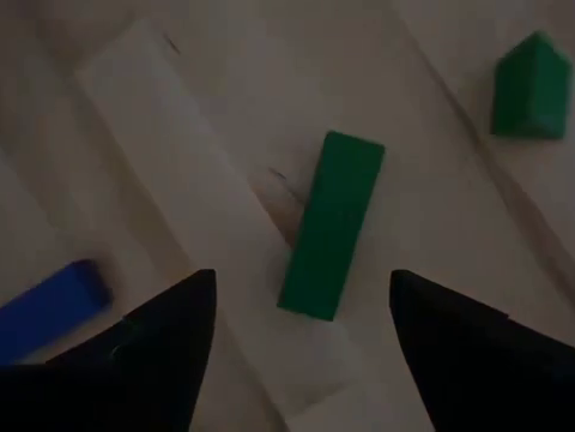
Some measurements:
The z-distance from the camera to the blue bar near column 30, row 313 is 17.0 cm.
The distance from the camera to the green bar near column 330, row 225 is 15.8 cm.
Along the camera's viewing axis, the small green block near column 531, row 83 is 15.2 cm out.
The depth of the spot at column 524, row 263 is 16.7 cm.
